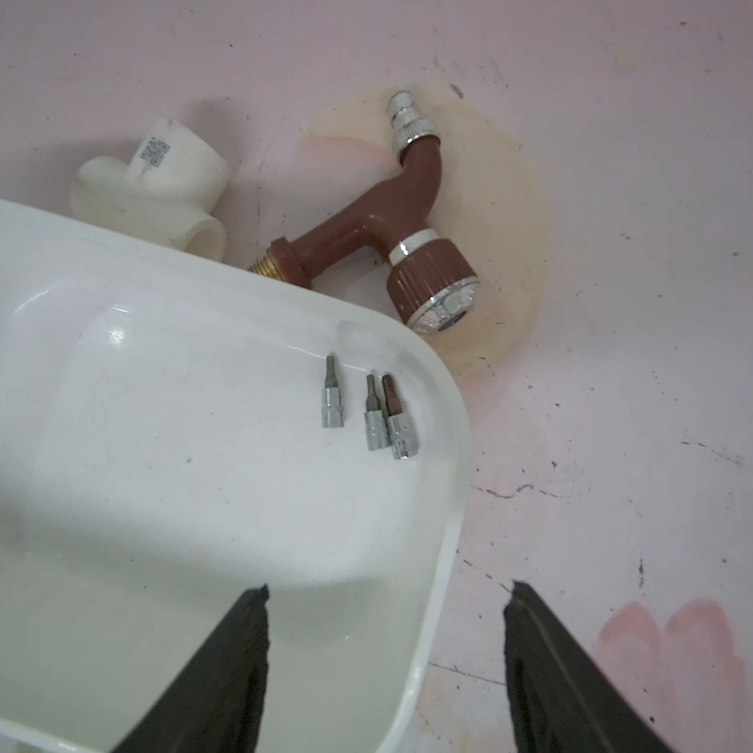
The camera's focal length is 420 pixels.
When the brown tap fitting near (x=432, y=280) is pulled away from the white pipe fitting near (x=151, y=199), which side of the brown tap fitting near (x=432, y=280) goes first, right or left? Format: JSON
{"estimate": "right"}
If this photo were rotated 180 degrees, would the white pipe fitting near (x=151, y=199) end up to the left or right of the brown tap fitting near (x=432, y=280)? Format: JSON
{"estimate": "right"}
